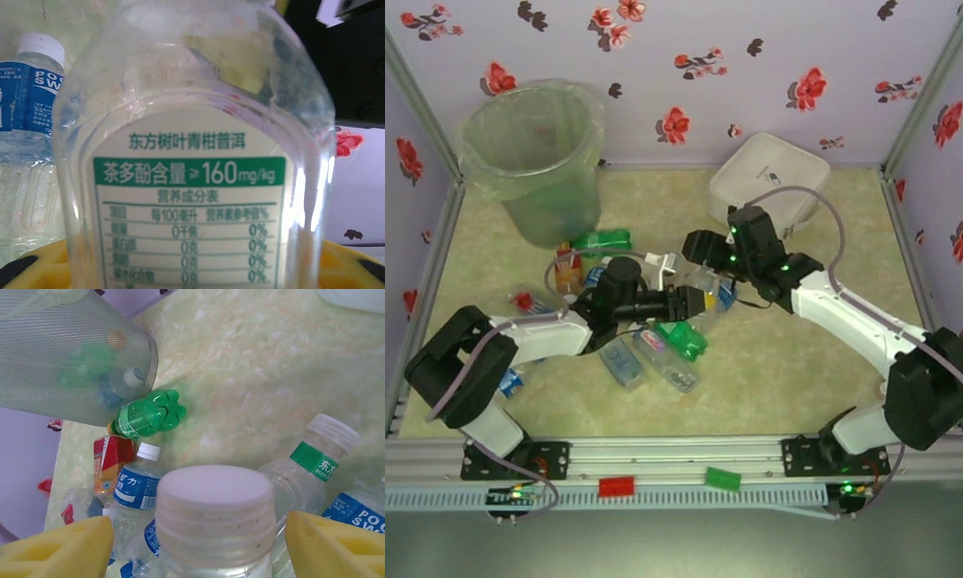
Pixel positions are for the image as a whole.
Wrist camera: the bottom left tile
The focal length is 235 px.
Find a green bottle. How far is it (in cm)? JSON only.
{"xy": [147, 414], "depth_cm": 32.6}
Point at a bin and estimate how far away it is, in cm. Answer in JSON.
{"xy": [66, 355], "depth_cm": 30.7}
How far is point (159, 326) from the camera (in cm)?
45.7
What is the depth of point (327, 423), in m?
0.198
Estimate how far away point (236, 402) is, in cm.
31.2
